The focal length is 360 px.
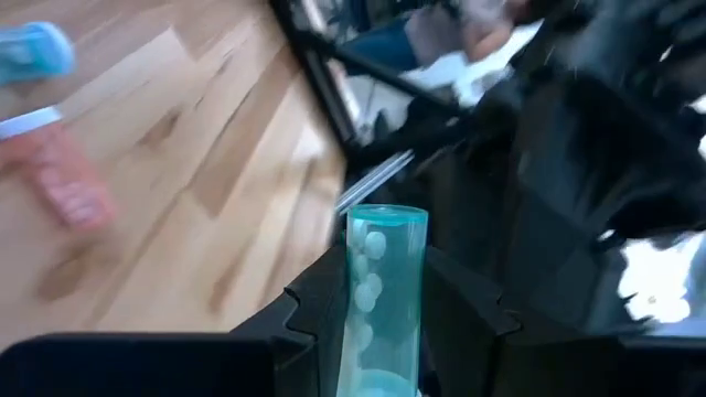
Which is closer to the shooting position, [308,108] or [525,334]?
[525,334]

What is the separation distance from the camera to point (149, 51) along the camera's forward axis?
0.881 ft

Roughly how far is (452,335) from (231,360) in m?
0.056

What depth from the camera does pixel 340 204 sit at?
1.852ft

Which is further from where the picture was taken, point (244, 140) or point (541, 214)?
point (244, 140)

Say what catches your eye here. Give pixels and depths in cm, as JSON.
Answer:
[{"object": "teal medicine bottle", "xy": [378, 289], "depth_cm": 9.3}]

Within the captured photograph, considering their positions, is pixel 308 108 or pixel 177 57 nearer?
pixel 177 57

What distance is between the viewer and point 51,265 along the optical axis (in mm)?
185

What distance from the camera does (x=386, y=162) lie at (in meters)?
0.599

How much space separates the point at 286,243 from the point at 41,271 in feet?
0.780

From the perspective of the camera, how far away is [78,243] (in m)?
0.200

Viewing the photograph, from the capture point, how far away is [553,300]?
149 mm

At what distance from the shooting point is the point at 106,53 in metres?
0.235

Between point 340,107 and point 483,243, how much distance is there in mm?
435

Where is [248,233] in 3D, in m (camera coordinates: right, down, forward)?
(-0.102, 0.031, 0.343)

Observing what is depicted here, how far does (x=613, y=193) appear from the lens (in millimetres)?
147

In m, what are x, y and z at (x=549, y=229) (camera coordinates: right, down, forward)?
(0.083, 0.012, 0.152)

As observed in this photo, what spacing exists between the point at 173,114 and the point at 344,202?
1.059 feet
